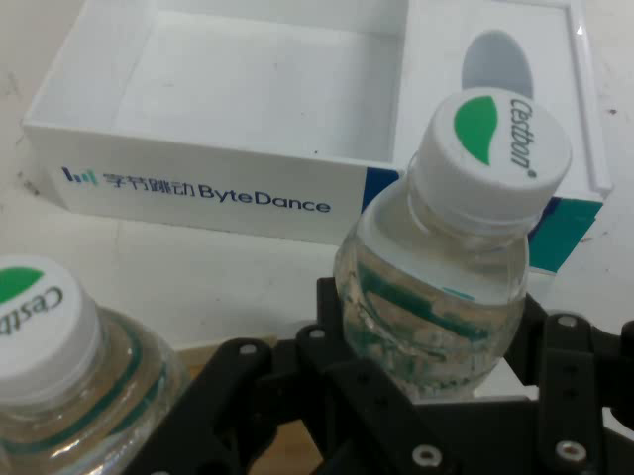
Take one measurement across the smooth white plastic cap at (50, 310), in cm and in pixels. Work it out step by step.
True span ≈ 3.1 cm
Edge pixels: (50, 260), (50, 398)
Span in the image = 398 − 260 = 138 px
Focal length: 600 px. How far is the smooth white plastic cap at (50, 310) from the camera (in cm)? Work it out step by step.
Depth = focal length × true span / span in the image = 600 × 3.1 / 138 = 13.5 cm
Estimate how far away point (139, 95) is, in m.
0.426
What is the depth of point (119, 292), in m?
0.346
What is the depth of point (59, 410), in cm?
14.6
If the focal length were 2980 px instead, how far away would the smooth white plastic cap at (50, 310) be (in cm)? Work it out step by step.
Depth = focal length × true span / span in the image = 2980 × 3.1 / 138 = 66.9 cm
